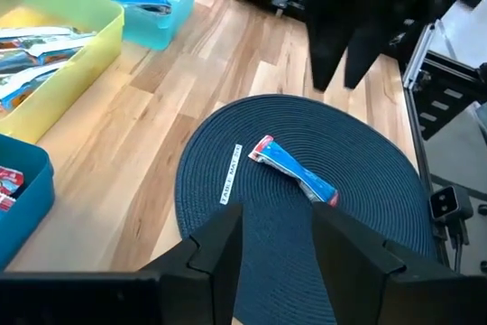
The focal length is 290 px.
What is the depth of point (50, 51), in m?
0.368
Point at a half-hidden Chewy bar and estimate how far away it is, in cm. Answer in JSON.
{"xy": [267, 153], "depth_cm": 39.7}
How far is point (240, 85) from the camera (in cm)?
49.1
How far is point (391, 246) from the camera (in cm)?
7.0
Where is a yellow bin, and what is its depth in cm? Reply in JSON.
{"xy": [90, 14], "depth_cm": 42.5}
